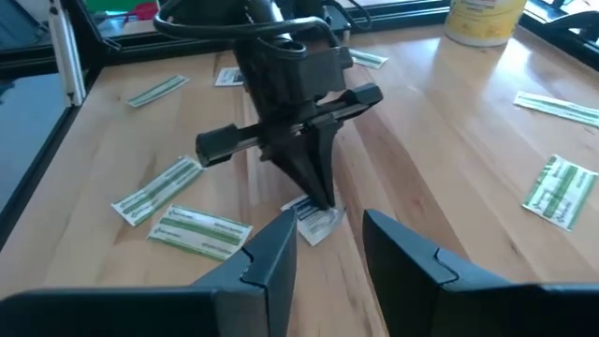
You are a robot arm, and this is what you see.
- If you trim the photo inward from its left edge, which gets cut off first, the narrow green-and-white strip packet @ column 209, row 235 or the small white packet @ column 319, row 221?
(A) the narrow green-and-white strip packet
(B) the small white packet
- A
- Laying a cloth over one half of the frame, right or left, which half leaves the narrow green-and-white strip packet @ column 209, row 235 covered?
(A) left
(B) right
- A
